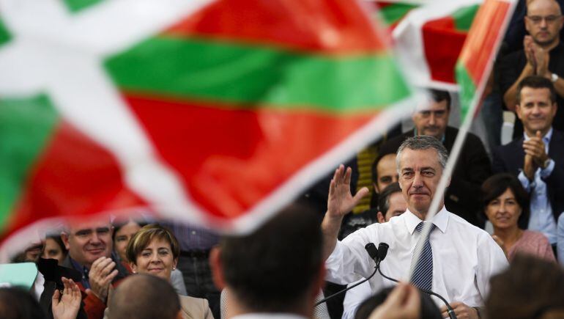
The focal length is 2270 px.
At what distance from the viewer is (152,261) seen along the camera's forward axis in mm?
15641

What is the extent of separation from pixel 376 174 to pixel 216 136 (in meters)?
10.7

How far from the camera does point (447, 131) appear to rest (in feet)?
62.4

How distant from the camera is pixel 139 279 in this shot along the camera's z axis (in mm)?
9602

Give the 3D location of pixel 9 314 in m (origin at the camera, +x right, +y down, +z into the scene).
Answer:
(-1.02, 0.58, 8.54)

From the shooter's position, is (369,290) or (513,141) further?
(513,141)

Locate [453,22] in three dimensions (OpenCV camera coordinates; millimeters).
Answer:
(792, -634, 10508)

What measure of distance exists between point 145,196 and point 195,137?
0.27 m

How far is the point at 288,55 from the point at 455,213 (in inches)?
391

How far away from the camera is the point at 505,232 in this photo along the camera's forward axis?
17.5 meters

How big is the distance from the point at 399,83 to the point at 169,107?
827mm

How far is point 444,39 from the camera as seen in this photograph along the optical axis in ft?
34.0

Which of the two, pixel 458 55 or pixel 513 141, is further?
pixel 513 141

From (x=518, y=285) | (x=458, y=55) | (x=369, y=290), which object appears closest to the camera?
(x=518, y=285)

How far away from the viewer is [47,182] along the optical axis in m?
7.50

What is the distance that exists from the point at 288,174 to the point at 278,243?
2.23ft

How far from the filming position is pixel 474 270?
13781 mm

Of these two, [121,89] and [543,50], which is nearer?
[121,89]

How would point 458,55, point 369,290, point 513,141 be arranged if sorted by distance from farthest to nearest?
point 513,141 → point 369,290 → point 458,55

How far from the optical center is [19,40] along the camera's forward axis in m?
7.63

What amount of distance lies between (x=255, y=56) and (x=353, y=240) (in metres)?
6.13

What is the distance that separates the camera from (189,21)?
7812 mm

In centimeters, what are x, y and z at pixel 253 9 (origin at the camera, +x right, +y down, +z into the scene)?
(-10, -52, 782)
